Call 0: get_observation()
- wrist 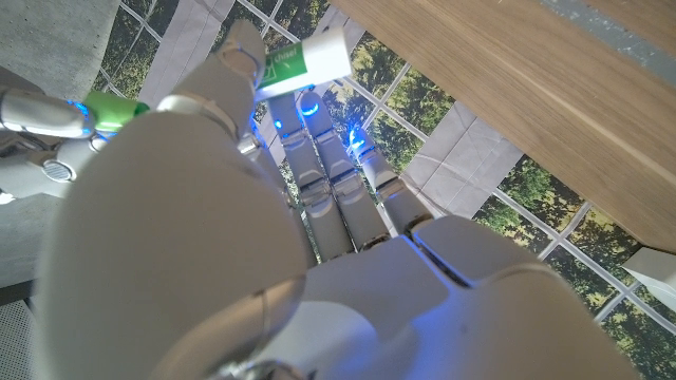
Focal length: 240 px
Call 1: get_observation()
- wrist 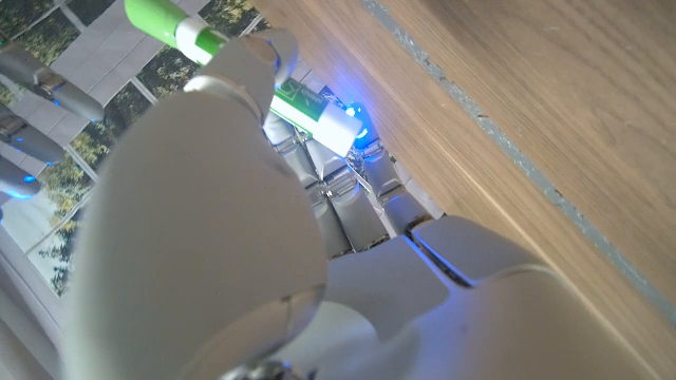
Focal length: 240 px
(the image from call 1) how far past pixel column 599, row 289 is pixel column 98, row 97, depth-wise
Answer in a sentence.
Relative to pixel column 599, row 289, pixel column 98, row 97 is further back by 0.228 m.
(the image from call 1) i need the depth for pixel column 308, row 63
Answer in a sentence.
The distance from the camera to pixel column 308, row 63 comes out to 0.539 m.
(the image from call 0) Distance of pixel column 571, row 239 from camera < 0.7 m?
yes
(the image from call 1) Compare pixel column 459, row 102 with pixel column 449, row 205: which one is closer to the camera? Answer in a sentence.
Of pixel column 459, row 102 and pixel column 449, row 205, the camera is closer to pixel column 459, row 102.
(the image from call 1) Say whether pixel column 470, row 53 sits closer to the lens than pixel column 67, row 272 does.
yes
